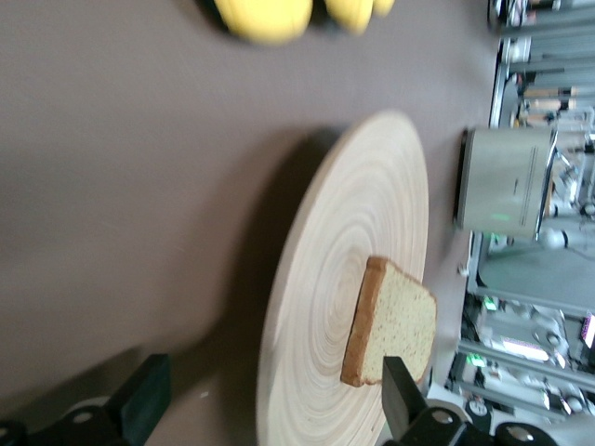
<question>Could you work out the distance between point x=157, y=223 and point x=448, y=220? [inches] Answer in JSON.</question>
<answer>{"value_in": 30.1}</answer>
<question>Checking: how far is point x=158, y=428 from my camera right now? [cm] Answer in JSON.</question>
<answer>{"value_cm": 15.9}</answer>
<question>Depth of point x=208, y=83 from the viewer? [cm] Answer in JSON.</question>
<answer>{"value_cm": 15.6}</answer>
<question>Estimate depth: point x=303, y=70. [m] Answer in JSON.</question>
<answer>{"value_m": 0.219}</answer>
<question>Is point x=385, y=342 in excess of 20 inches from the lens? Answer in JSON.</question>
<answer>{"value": false}</answer>
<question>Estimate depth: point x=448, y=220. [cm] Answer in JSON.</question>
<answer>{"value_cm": 80.2}</answer>
